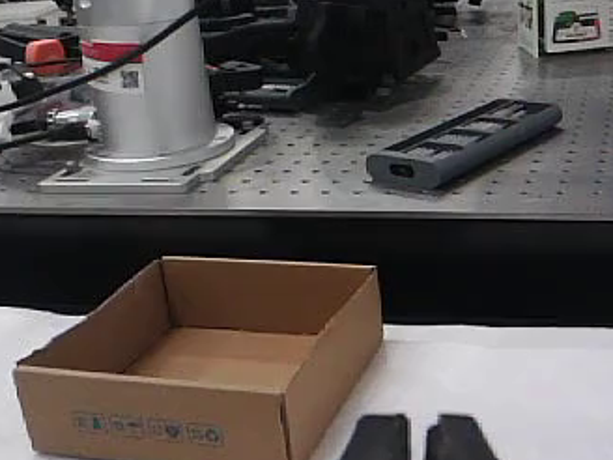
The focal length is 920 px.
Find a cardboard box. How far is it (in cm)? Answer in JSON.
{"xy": [217, 363], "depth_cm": 55.7}
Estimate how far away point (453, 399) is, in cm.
50.6
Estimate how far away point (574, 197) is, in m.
0.639
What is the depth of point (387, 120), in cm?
88.4
